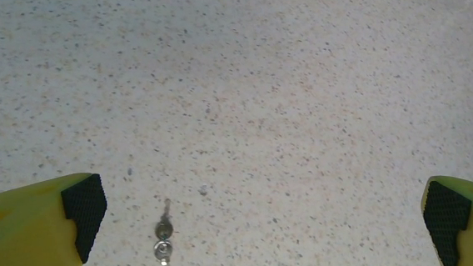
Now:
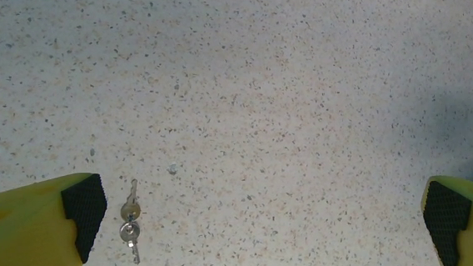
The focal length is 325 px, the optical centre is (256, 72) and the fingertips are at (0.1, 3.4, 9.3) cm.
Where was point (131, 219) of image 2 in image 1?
[165, 238]
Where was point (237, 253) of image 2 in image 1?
out of view
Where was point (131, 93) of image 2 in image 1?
[166, 116]
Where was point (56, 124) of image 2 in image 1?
[98, 144]
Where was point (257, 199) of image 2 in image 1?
[282, 222]
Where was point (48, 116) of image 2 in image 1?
[91, 136]
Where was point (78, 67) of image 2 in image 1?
[119, 91]
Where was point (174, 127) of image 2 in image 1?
[205, 150]
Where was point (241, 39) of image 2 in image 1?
[268, 66]
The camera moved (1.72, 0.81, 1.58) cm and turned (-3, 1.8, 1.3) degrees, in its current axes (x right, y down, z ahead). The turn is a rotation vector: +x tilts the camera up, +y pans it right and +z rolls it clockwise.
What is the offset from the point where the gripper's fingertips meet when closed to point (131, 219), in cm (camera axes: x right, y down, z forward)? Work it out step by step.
Match in image 1: (165, 238)
Lens distortion: small
Corrected for the turn = (165, 238) rotated by (3, -1.8, -1.3) degrees = (160, 221)
Shift in x = 160 - 131 = 29 px
Pixels from centre = 160 - 256 = -96 px
Depth = (focal length × move right - pixels from centre × move ahead) / shift = (325 × 1.72 - (-96) × 1.58) / 29 = (559 - (-151.68)) / 29 = 710.68 / 29 = 24.5 cm
Right of the camera = (x - centre x) × depth / focal length = (131 - 256) × 24.5 / 325 = -9.4 cm
Down from the camera = (y - centre y) × depth / focal length = (219 - 72) × 24.5 / 325 = 11.1 cm
Offset = (right, down, depth) - fingertips = (-9.4, 11.1, 24.5) - (0.1, 3.4, 9.3) = (-9.5, 7.7, 15.2) cm
Between the fingers? no
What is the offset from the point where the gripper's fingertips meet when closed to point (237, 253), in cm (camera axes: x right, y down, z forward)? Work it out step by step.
Match in image 1: out of view, so can't triangulate
Depth ≈ 26.9 cm
Right of the camera ≈ -1.6 cm
Down from the camera ≈ 15.2 cm
Offset = (right, down, depth) - fingertips = (-1.6, 15.2, 26.9) - (0.1, 3.4, 9.3) = (-1.7, 11.8, 17.6) cm
Between the fingers? no
